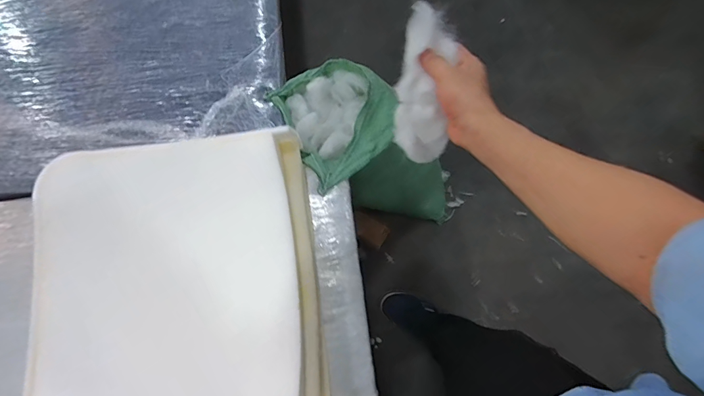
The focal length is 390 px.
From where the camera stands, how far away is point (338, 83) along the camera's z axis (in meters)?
0.781

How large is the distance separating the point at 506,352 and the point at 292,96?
0.596 m

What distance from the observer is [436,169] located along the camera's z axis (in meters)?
1.190

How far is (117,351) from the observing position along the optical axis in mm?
551

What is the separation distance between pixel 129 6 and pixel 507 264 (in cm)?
128.1

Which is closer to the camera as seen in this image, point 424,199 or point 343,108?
point 343,108

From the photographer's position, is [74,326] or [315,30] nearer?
[74,326]

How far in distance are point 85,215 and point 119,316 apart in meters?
0.165

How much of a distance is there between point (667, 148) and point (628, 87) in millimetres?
265

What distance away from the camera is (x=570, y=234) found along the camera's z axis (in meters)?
0.409

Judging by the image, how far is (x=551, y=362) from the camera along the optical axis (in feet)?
1.840

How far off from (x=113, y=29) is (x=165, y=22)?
0.106 m

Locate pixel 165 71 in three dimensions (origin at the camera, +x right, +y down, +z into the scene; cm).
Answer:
(-37.7, -25.6, 78.7)

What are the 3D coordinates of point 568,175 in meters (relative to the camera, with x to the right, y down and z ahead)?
(0.223, -0.024, 0.408)

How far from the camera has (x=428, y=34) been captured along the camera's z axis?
1.588ft

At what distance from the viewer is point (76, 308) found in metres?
0.561

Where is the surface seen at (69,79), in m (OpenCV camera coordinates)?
(-0.576, -0.242, 0.792)

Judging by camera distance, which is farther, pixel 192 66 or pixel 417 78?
pixel 192 66

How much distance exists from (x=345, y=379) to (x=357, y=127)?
1.490 feet

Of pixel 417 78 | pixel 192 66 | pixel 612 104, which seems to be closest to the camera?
pixel 417 78

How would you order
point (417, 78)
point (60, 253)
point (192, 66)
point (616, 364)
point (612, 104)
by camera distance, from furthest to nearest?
point (612, 104) > point (616, 364) > point (192, 66) > point (60, 253) > point (417, 78)

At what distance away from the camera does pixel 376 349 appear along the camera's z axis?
1292 mm

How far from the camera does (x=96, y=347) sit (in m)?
0.548
